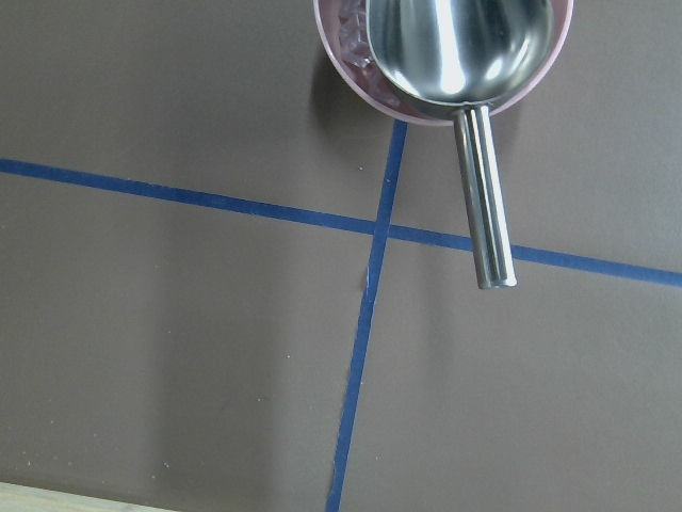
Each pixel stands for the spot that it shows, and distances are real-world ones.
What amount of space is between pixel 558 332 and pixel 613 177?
0.391 feet

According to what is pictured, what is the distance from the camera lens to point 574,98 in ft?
1.163

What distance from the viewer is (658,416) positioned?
36.7cm

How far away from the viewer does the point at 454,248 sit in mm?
361

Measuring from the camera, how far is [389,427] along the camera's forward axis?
0.368 meters

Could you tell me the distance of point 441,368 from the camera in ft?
1.199

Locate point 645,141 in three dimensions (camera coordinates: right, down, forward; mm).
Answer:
(220, -82, 356)

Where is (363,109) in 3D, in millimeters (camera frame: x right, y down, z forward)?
(16, -105, 357)

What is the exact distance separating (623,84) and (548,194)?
9.5cm

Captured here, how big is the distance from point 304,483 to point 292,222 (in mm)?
196

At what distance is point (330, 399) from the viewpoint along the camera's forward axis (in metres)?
0.367

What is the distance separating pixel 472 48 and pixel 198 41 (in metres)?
0.199

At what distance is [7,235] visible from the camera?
1.185 ft

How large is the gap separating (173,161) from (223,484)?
0.799 ft

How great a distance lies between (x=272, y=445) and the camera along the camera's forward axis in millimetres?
369

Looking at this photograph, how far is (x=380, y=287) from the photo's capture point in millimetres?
362

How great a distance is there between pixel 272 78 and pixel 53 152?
0.168 meters

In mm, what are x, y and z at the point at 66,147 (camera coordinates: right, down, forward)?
(-200, -78, 358)
